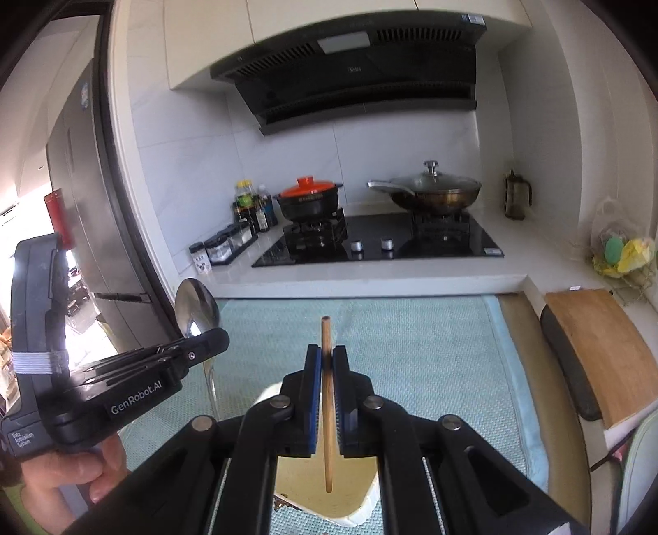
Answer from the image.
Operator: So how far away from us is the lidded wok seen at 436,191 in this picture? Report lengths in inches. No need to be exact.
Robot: 24 inches
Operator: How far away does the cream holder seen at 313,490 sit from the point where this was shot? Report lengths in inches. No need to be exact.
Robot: 10 inches
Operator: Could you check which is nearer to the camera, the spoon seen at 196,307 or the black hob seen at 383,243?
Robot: the spoon
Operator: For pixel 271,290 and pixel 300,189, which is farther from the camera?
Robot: pixel 300,189
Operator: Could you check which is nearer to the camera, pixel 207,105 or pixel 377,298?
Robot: pixel 377,298
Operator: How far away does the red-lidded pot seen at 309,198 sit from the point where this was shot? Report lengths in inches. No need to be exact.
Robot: 31 inches
